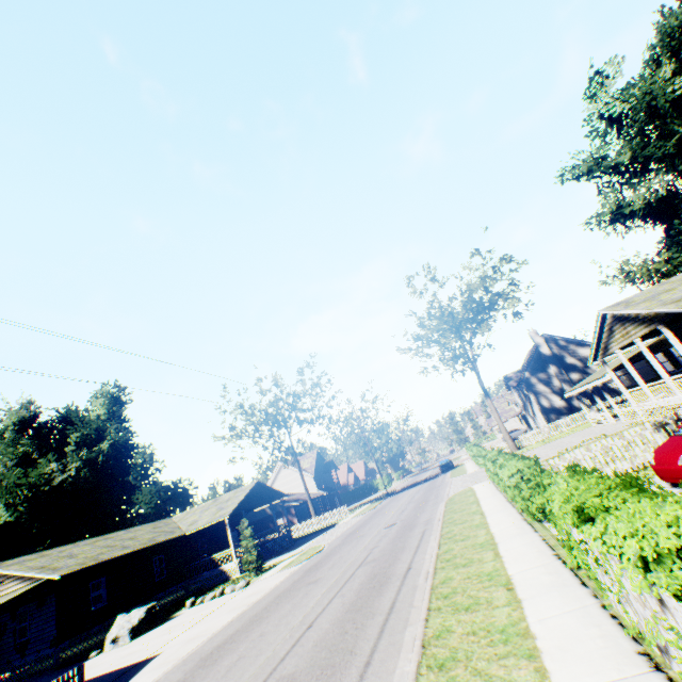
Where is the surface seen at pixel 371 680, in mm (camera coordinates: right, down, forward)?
(537, 5999, 6027)

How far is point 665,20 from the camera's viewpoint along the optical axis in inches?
1364

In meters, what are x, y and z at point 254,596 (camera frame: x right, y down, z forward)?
(-4.26, 12.52, 16.73)

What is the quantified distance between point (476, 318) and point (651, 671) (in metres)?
41.0

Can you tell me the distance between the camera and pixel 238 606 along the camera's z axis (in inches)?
619

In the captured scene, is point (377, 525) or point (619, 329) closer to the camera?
point (619, 329)

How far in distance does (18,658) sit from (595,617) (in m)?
30.1

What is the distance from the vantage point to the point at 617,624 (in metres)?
4.77

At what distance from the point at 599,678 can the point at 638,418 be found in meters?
25.6

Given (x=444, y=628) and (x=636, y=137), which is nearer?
(x=444, y=628)

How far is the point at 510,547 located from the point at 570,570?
275 cm

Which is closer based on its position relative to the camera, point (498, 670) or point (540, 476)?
point (498, 670)

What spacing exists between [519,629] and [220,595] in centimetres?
2125

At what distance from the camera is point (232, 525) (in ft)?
118

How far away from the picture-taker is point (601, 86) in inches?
1657

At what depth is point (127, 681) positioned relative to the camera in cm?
1140

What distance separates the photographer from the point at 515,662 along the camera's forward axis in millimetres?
4844

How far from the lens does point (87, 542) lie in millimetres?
26453

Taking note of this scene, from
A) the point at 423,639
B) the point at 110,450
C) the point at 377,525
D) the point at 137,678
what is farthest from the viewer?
the point at 110,450

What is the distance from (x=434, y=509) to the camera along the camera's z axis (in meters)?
20.9

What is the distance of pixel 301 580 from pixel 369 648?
1058cm

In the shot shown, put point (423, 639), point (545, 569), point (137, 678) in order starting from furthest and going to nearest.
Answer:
point (137, 678) → point (545, 569) → point (423, 639)

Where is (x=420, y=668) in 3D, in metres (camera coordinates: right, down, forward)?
(1.30, 5.36, 5.58)
